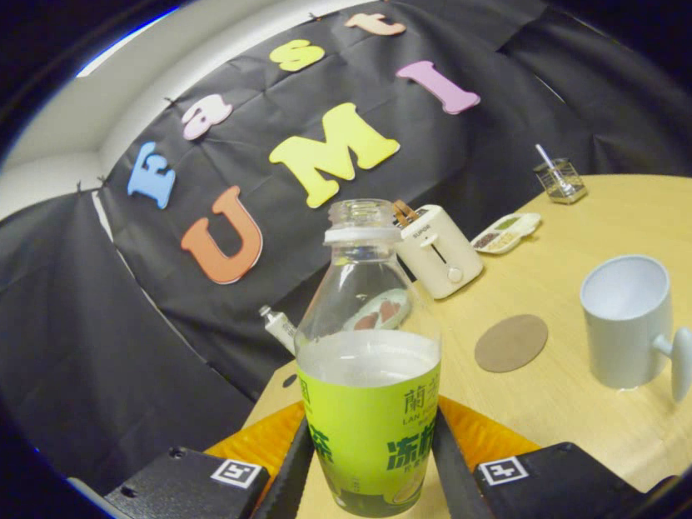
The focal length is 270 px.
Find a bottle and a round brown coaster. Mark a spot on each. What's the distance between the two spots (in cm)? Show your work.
Bottle: at (369, 334), depth ≈ 9.7 cm
Round brown coaster: at (510, 345), depth ≈ 31.0 cm
Gap in the image plane ≈ 18.8 cm
Depth gap = 31.0 - 9.7 = 21.3 cm
Distance = sqrt(gap in the image plane^2 + depth gap^2) = sqrt(18.8^2 + 21.3^2) = 28.4 cm
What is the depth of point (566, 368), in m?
0.215
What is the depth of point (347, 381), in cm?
9.1
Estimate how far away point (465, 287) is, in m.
0.539
